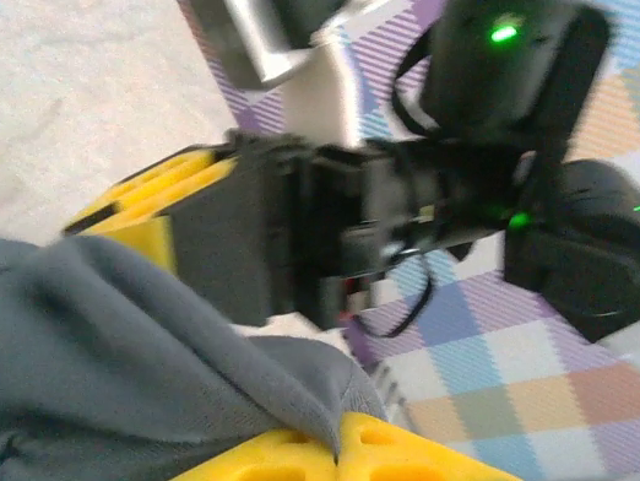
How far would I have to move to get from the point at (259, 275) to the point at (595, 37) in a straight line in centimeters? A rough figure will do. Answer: ~16 cm
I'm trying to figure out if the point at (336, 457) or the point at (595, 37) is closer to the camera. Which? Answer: Should be the point at (336, 457).
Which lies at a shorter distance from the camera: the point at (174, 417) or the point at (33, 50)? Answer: The point at (174, 417) sits closer.
